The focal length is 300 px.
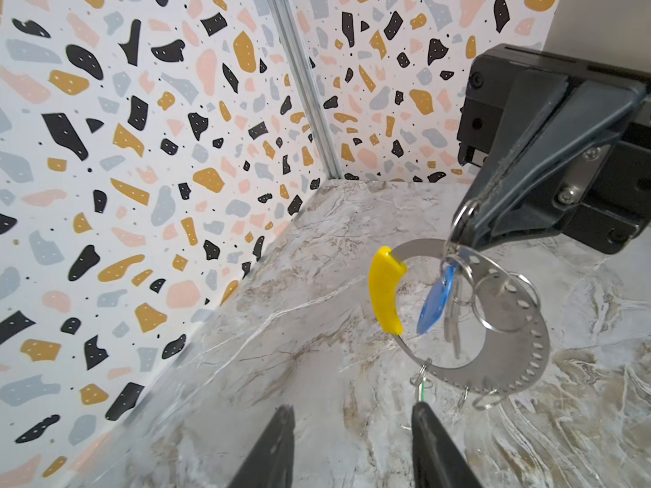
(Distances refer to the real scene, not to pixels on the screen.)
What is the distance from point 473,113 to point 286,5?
67.1cm

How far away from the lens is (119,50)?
0.472 metres

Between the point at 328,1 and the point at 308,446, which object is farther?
the point at 328,1

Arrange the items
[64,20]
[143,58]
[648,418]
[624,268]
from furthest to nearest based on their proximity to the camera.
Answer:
1. [143,58]
2. [64,20]
3. [624,268]
4. [648,418]

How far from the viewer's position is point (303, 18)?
68.1 cm

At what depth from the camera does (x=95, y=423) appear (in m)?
0.493

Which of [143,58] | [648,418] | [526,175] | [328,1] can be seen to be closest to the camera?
[526,175]

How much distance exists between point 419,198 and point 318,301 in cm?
31.2

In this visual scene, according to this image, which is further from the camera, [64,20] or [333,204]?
[333,204]

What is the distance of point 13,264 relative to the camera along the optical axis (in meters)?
0.407

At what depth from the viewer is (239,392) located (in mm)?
464

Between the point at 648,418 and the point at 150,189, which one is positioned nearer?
the point at 648,418

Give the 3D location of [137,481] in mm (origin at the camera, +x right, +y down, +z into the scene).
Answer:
(-248, 296, 419)

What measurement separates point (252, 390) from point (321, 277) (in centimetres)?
21.5

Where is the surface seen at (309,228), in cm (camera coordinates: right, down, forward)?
(-3.4, -3.3, 71.6)

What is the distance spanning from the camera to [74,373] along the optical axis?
46.7 cm

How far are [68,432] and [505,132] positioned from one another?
63.8cm

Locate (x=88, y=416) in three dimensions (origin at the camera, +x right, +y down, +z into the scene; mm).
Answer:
(-356, 243, 484)

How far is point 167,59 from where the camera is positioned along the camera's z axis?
0.524m

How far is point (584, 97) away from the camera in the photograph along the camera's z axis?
11.3 centimetres

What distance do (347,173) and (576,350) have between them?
676 mm

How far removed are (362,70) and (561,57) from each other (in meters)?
0.616

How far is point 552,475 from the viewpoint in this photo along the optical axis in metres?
0.275
